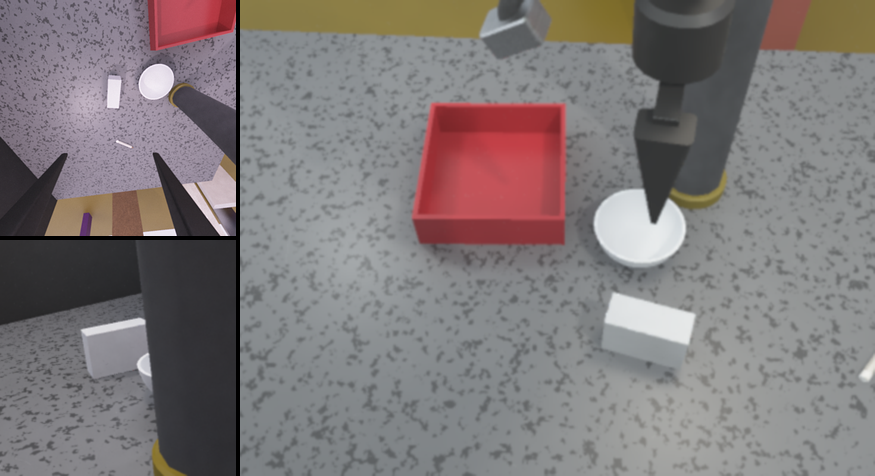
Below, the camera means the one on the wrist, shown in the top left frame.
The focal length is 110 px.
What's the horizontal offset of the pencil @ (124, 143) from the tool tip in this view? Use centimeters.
right by 3.8 centimeters
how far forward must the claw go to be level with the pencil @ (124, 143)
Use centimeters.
31.5 centimeters
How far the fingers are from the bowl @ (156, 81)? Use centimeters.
34.6 centimeters
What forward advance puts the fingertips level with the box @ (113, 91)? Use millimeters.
249 millimeters
